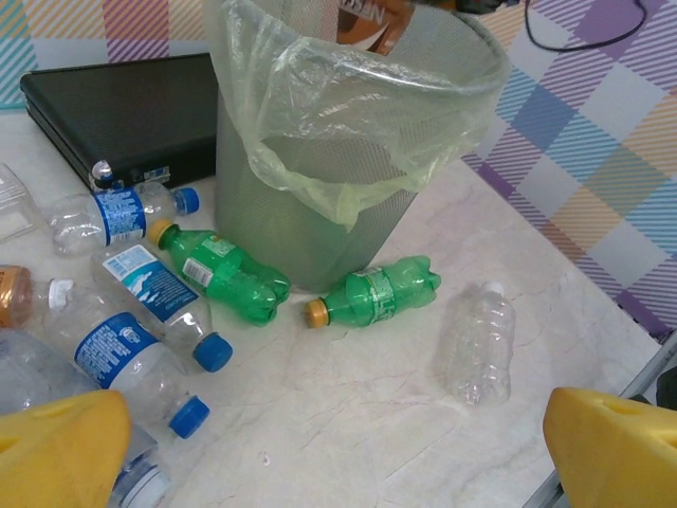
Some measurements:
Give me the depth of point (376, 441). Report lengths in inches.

15.7 in

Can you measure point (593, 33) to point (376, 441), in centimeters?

69.6 cm

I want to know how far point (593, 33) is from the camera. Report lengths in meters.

0.651 m

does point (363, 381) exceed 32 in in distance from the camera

no

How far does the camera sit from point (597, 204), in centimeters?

71.2 cm

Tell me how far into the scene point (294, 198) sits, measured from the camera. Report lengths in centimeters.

36.5 cm

